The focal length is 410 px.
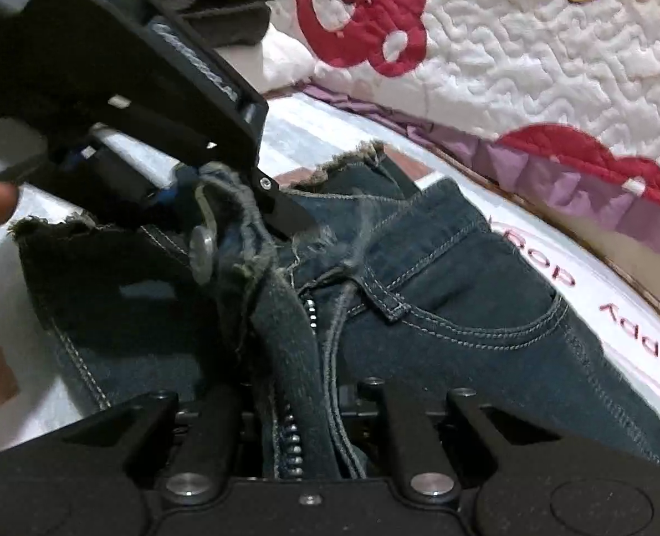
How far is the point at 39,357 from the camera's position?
0.15m

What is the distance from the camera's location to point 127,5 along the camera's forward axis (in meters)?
0.08

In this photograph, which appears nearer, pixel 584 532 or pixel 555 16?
pixel 584 532

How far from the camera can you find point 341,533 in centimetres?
4.7

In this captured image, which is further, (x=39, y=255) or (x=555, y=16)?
(x=555, y=16)

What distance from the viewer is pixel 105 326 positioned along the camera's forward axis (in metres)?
0.14

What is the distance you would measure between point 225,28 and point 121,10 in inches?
12.64

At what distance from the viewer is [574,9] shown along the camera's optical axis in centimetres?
28.2

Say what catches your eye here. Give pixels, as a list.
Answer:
- metal button [203,242]

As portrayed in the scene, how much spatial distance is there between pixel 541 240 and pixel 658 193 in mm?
134

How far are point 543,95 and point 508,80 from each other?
0.04 m

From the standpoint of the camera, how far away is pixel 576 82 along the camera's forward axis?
313 millimetres

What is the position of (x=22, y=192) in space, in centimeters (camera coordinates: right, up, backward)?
(-22.5, 5.7, -23.8)

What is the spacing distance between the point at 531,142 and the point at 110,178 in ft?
1.23

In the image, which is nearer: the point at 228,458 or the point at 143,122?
the point at 228,458

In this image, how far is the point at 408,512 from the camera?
0.05 metres

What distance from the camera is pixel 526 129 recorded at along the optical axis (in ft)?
1.20

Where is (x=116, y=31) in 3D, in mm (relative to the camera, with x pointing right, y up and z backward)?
(-51, 57, -77)
